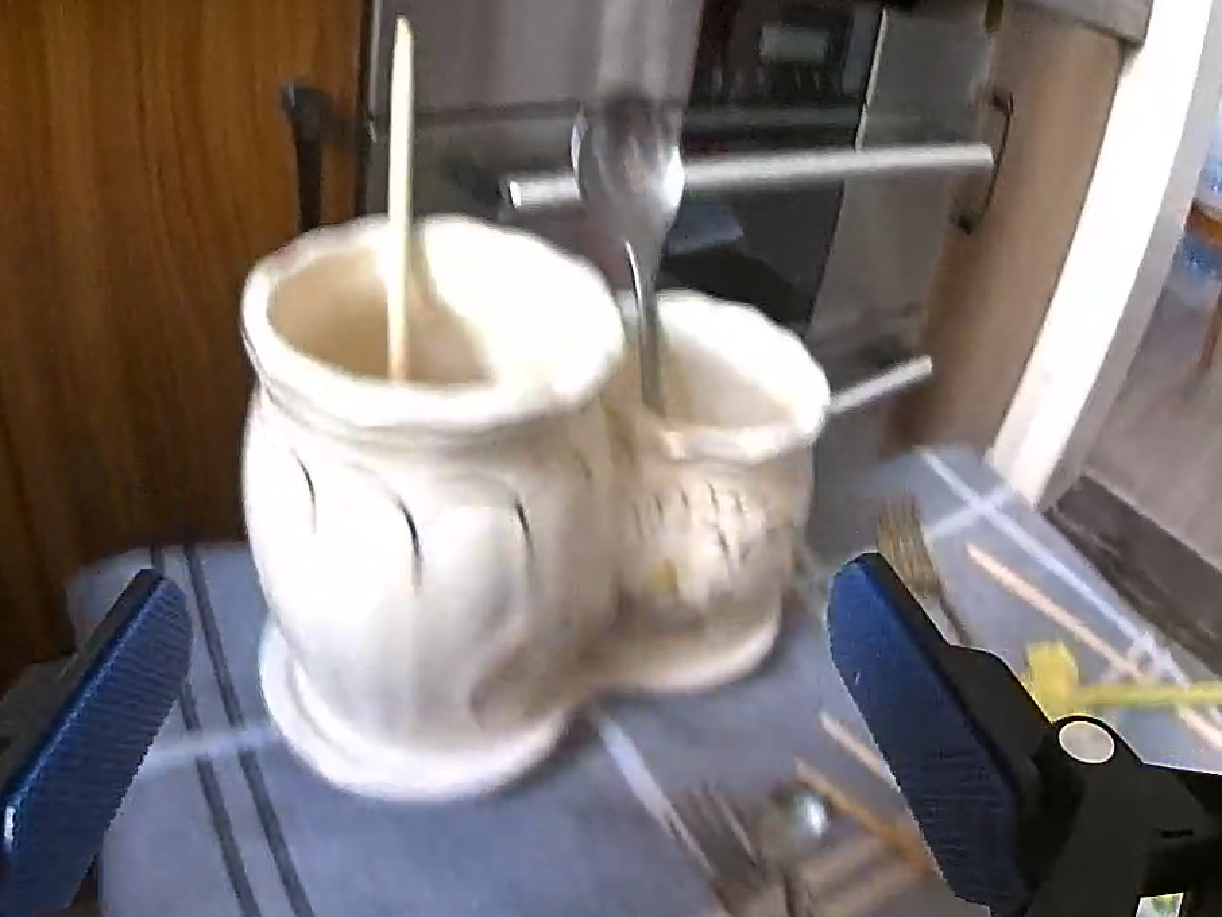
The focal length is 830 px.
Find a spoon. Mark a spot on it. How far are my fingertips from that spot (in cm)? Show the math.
Where the fingertips would meet: pixel (512, 564), depth ≈ 13.1 cm
Spoon: pixel (629, 163), depth ≈ 25.6 cm
Ahead = object depth - fingertip depth = 25.6 - 13.1 = 12.5 cm
Right of the fingertips ≈ 3.7 cm
Down from the fingertips ≈ -9.3 cm
Straight-line distance = √(ahead² + right² + down²) = √(12.5² + 3.7² + (-9.3)²) = 16.0 cm
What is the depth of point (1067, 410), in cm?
100.5
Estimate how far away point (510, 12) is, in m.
0.375
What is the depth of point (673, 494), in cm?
21.1
